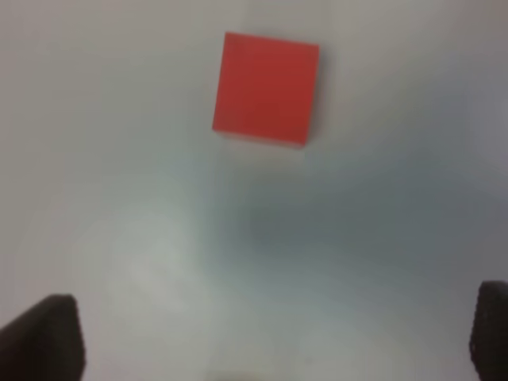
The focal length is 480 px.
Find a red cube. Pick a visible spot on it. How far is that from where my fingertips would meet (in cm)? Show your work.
Where the fingertips would meet: at (265, 311), depth: about 12.0 cm
Red cube: at (266, 88), depth: about 19.3 cm
Ahead = object depth - fingertip depth = 19.3 - 12.0 = 7.3 cm
Right of the fingertips: about 0.2 cm
Down from the fingertips: about -7.1 cm
Distance = sqrt(ahead^2 + right^2 + down^2) = sqrt(7.3^2 + 0.2^2 + (-7.1)^2) = 10.2 cm
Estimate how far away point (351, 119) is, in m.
0.231
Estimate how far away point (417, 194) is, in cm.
23.0
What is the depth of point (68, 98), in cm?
23.3
